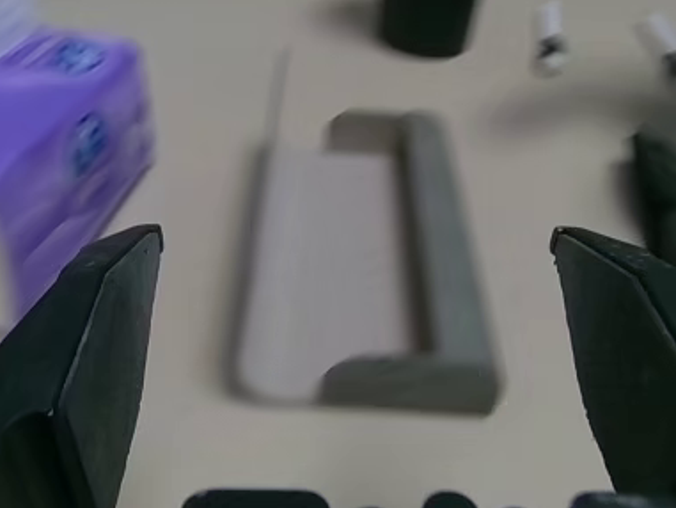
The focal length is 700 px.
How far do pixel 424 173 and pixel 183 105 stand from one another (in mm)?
155

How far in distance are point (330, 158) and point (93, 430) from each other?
26.2cm

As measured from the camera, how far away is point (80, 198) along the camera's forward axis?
25.8 cm

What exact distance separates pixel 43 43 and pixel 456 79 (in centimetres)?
24.0

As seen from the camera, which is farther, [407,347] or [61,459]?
[407,347]

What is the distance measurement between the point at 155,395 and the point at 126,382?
13.6 centimetres

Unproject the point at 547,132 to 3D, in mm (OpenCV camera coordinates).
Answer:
(112, -65, 374)

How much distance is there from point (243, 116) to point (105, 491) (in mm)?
299

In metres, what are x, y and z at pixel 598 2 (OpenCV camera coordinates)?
(0.200, -0.194, 0.532)

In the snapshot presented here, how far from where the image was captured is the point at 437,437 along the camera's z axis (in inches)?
8.83

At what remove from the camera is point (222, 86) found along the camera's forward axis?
392 millimetres

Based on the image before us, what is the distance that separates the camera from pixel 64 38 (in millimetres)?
279

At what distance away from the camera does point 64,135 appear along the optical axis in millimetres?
242

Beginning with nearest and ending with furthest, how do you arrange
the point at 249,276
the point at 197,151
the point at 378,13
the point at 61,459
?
the point at 61,459 < the point at 249,276 < the point at 197,151 < the point at 378,13

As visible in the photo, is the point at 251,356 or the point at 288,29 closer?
the point at 251,356

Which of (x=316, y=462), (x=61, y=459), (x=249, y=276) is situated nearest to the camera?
(x=61, y=459)

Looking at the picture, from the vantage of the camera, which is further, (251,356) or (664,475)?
(251,356)

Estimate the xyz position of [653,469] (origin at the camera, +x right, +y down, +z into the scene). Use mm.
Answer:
(39, 27, 90)

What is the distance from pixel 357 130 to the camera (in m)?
0.330

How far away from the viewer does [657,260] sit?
0.336 feet

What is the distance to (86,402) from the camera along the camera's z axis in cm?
8.4

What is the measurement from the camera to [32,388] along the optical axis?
0.078m

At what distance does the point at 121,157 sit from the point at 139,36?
7.35 inches
